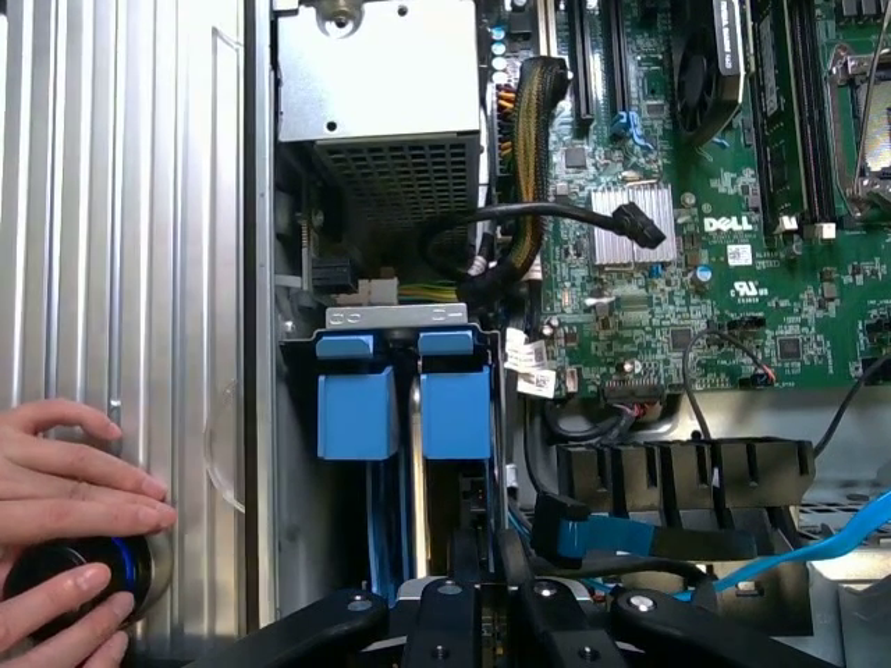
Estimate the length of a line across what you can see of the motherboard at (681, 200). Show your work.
Real span ≈ 17.4 cm
Opposite edges: (558, 200), (880, 200)
Span in the image = 880 - 558 = 322 px
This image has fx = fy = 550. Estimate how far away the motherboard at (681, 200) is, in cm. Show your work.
Depth = focal length × real span / span in the image = 550 × 17.4 / 322 = 29.7 cm
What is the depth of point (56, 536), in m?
0.27
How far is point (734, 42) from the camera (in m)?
0.24
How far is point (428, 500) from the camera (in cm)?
17.1
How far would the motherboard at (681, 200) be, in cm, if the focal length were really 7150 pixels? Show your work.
Depth = focal length × real span / span in the image = 7150 × 17.4 / 322 = 386.4 cm
